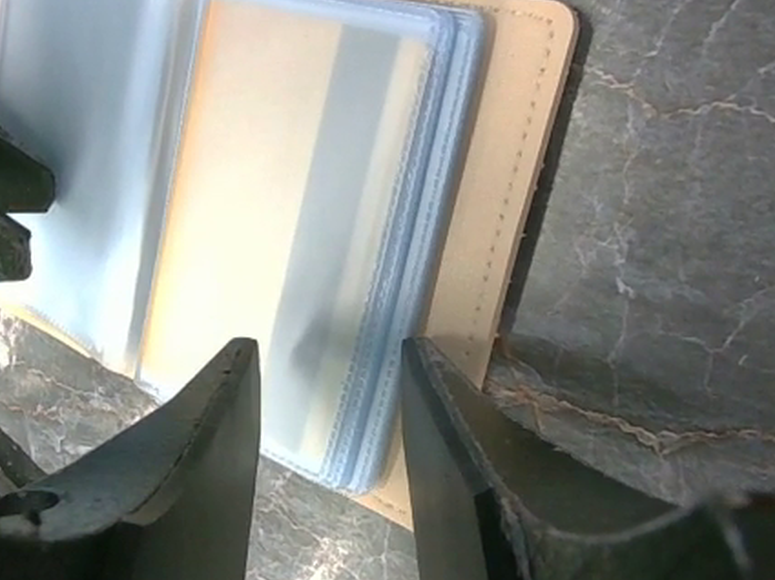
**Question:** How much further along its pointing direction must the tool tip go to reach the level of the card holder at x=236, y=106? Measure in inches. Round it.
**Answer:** 2

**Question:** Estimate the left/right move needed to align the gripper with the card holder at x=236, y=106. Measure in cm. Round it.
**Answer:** left 2

